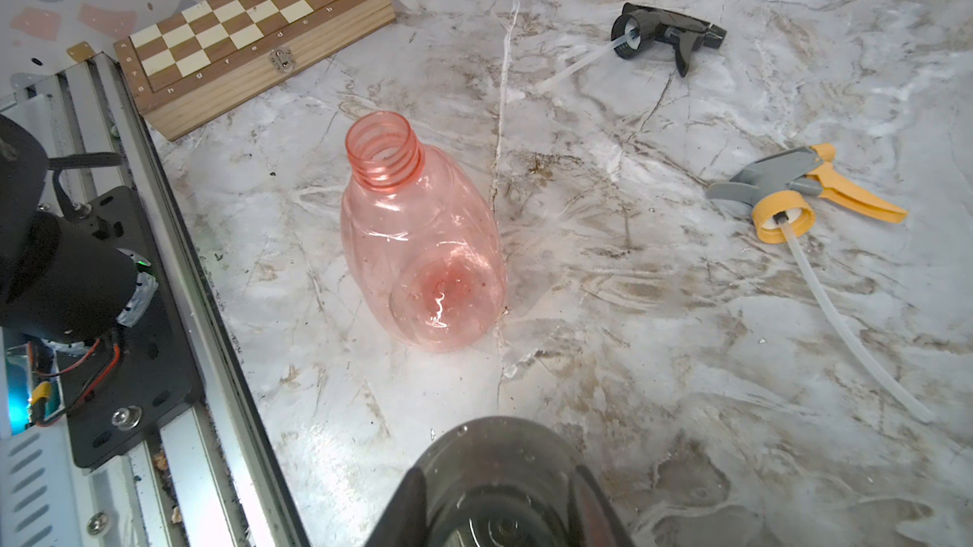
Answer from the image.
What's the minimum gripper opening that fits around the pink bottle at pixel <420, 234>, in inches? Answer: approximately 2.8 inches
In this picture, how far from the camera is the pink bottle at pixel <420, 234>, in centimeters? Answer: approximately 16.5 centimeters
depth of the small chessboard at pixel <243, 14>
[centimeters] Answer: approximately 37.5 centimeters
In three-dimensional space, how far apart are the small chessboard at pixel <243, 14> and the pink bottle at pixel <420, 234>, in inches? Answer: approximately 14.5 inches
